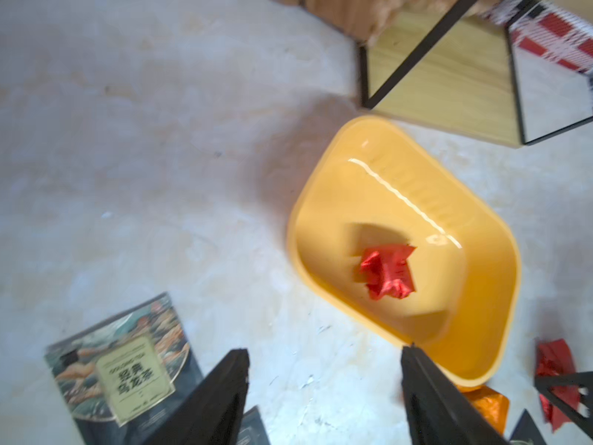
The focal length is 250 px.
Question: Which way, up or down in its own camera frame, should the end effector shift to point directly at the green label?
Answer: I'd say down.

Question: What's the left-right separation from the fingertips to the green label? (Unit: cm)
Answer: Roughly 14.8 cm to the left.

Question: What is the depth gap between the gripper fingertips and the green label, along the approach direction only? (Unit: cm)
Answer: 6.0 cm along the approach axis.

